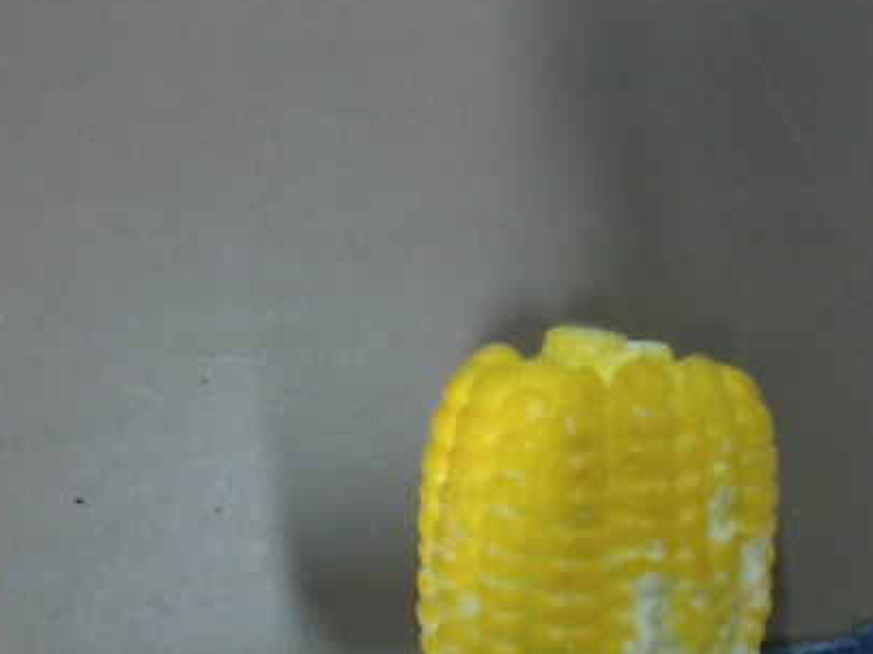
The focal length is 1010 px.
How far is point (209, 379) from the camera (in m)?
0.173
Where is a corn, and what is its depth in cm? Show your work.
Location: (598, 500)
Edges: (420, 610), (766, 618)
Span in the image = √((766 − 420)² + (618 − 610)²) = 346 px
Real span ≈ 4.8 cm
Distance from the camera = focal length × real span ÷ span in the image = 1010 × 4.8 ÷ 346 = 14.0 cm
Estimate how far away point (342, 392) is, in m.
0.174
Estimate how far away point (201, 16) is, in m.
0.165
